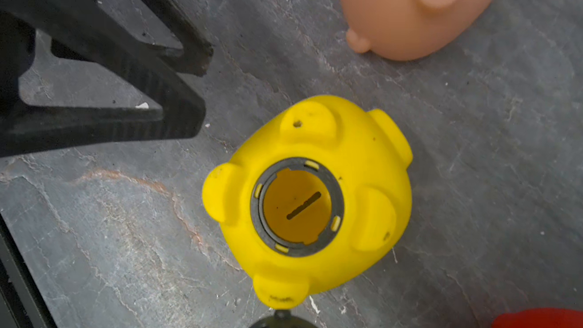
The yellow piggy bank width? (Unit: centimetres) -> 10.9 centimeters.
